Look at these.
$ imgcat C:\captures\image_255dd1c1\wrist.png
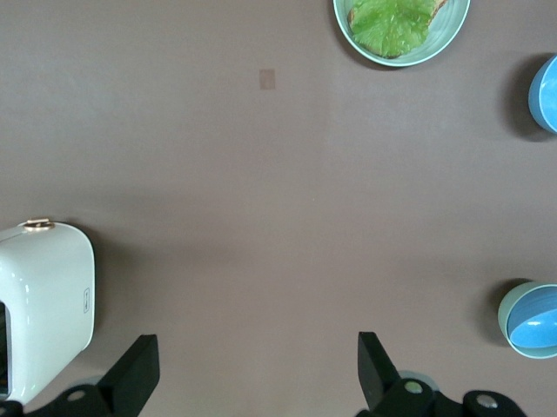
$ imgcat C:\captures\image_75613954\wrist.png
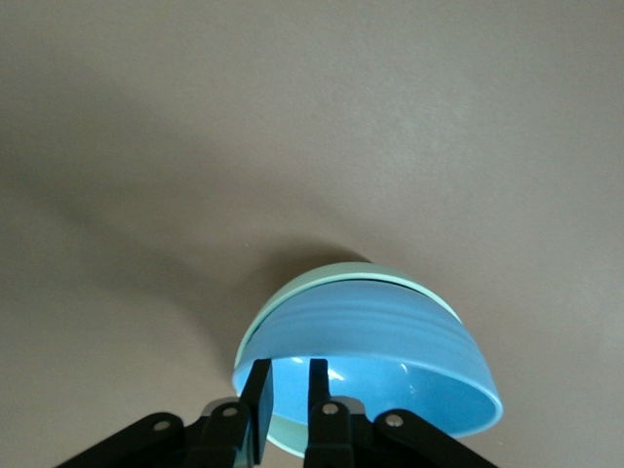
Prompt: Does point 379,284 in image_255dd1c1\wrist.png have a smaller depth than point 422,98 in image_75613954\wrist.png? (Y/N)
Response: N

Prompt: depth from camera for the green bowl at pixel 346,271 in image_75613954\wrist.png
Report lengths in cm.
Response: about 20.3cm

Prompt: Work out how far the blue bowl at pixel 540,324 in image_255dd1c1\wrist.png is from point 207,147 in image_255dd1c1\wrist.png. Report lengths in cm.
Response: about 62.4cm

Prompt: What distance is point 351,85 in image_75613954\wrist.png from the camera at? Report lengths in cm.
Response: about 22.2cm

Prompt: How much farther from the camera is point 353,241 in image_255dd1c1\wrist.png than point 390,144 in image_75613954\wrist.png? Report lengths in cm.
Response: 33.4cm

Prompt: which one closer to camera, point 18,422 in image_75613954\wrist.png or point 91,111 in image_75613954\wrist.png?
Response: point 91,111 in image_75613954\wrist.png

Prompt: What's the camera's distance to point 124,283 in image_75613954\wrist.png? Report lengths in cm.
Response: about 23.8cm

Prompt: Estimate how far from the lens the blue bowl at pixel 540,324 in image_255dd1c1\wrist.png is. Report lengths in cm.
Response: about 56.1cm

